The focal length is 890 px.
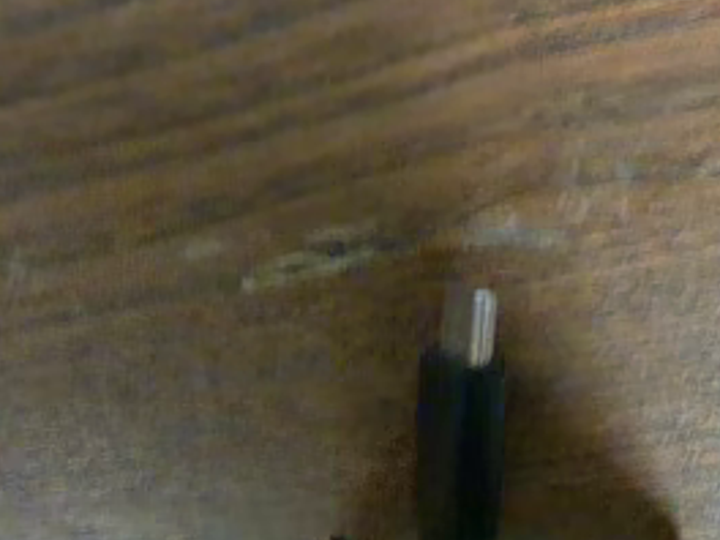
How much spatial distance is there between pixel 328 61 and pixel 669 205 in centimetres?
3.9

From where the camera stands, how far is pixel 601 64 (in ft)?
0.29

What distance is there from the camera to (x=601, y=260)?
9.1 cm

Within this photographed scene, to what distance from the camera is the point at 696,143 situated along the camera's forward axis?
87 mm

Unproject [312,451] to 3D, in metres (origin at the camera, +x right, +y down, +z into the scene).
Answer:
(-0.005, 0.021, 0.103)

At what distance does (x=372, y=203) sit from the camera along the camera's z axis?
0.316ft

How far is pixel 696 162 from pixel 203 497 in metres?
0.07

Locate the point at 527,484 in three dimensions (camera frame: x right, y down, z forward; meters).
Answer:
(0.019, 0.024, 0.097)

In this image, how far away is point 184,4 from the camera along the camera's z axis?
0.321ft

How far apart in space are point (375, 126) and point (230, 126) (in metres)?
0.02

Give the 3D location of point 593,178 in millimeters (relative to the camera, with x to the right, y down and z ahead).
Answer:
(24, -10, 90)

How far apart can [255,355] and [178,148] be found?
0.079 feet

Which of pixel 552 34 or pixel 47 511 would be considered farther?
pixel 47 511

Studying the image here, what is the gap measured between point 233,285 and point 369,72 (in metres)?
0.03

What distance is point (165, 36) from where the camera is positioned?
0.10 metres

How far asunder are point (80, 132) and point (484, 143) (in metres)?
0.04

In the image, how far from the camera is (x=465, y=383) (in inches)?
3.80

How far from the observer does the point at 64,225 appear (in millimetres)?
105

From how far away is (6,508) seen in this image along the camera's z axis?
0.11 metres
